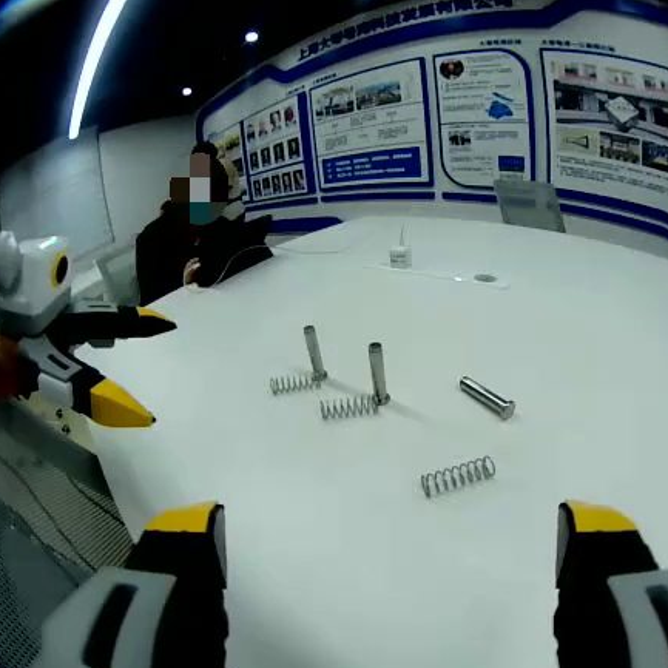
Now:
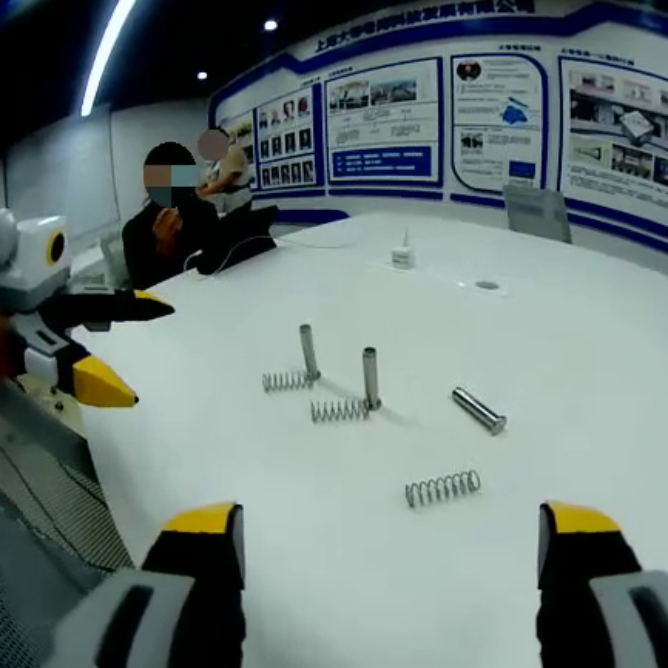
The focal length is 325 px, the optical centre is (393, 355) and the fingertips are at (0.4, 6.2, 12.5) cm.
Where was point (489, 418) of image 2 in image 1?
[498, 404]
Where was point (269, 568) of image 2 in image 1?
[269, 567]
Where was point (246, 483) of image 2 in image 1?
[251, 486]
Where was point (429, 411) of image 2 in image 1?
[437, 402]
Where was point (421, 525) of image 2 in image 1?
[434, 516]
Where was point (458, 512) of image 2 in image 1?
[473, 500]
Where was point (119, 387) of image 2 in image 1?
[135, 409]
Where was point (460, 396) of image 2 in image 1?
[468, 385]
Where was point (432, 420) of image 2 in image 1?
[441, 410]
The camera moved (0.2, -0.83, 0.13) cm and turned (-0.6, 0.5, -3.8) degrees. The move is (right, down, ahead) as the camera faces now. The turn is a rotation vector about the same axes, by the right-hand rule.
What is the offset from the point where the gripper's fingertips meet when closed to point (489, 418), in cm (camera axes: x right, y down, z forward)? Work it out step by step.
In image 1: (498, 404)
Lens distortion: small
Without the rotation = (498, 404) rotated by (0.6, -0.5, 3.8) degrees = (491, 407)
Shift in y = 407 − 418 = -11 px
Pixels from centre = 407 − 355 = 52 px
Depth = (focal length × move down − pixels from centre × move ahead) / shift = (325 × (-0.83) − 52 × 0.13) / (-11) = (-269.75 − 6.76) / (-11) = -276.51 / (-11) = 25.1 cm
Right of the camera ≈ 7.8 cm
Down from the camera ≈ 5.2 cm
From the fingertips = (right, down, depth) − fingertips = (7.8, 5.2, 25.1) − (0.4, 6.2, 12.5) = (7.4, -1.0, 12.6) cm
Would the fingertips close on that exact spot? no
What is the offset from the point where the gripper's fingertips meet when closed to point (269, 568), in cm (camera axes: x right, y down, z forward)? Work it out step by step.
In image 1: (269, 567)
Lens distortion: too large to triangulate
Depth by eye ≈ 16.0 cm
Right of the camera ≈ -7.7 cm
Down from the camera ≈ 13.3 cm
From the fingertips = (right, down, depth) − fingertips = (-7.7, 13.3, 16.0) − (0.4, 6.2, 12.5) = (-8.1, 7.1, 3.5) cm
Would the fingertips close on that exact spot? no
